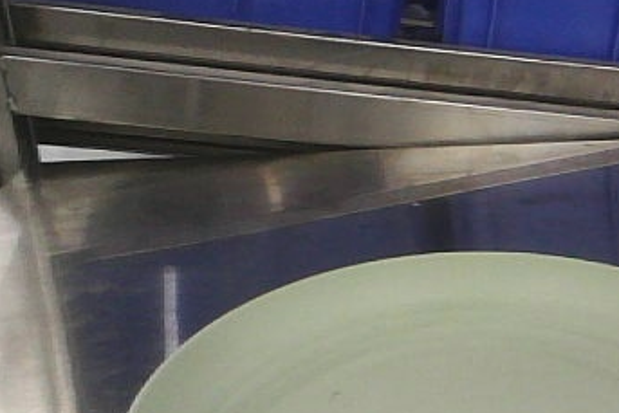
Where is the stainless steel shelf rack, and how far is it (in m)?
(165, 165), 0.668 m
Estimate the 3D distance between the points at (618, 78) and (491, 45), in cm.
10.0
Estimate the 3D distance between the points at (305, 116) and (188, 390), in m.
0.340
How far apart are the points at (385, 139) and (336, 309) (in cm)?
28.4
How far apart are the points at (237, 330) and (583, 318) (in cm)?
13.9
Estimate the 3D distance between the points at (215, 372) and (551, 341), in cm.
13.3
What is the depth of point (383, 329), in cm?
36.9
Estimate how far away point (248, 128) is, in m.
0.616
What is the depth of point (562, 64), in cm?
67.6
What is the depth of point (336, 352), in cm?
35.7
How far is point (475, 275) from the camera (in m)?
0.381
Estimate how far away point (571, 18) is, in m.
0.690
